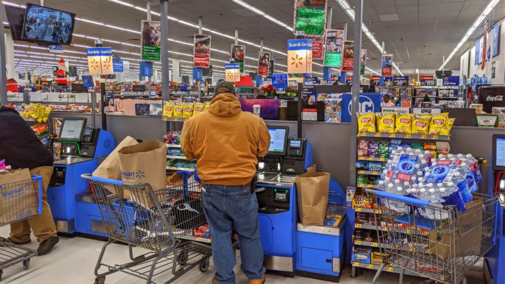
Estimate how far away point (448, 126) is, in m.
3.412
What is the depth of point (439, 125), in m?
3.434
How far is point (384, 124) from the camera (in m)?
3.592
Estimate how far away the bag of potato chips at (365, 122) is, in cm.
365.8
